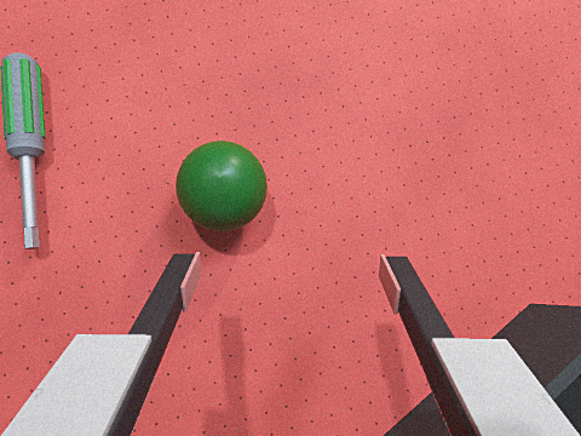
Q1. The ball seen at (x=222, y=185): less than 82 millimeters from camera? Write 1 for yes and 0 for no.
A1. 0

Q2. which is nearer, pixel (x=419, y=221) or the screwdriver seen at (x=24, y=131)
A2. It's the screwdriver seen at (x=24, y=131).

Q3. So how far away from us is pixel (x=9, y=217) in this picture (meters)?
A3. Around 0.209 meters.

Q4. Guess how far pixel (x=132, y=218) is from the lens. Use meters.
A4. 0.216 meters or so.

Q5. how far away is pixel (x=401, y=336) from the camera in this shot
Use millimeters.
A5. Somewhere near 221 millimeters.

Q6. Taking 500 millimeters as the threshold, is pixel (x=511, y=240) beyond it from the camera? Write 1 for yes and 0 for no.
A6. 0

